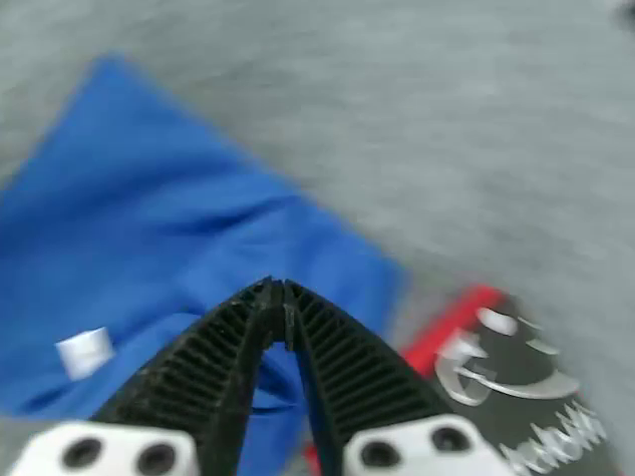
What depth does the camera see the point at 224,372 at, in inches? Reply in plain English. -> The point at 224,372 appears at a camera distance of 3.8 inches.
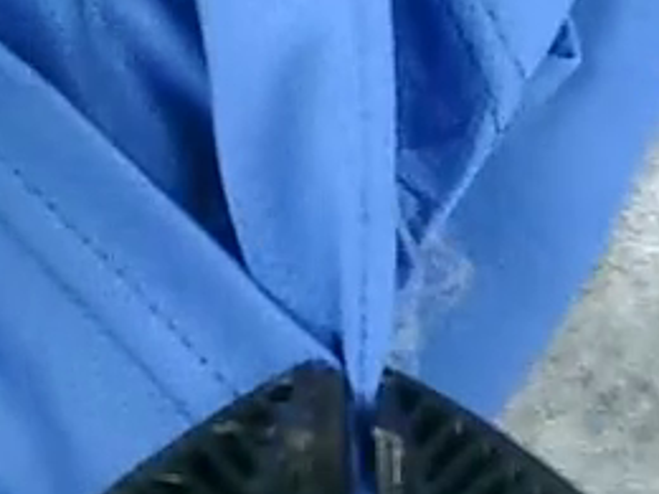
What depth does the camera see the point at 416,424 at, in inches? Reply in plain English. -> The point at 416,424 appears at a camera distance of 4.9 inches.
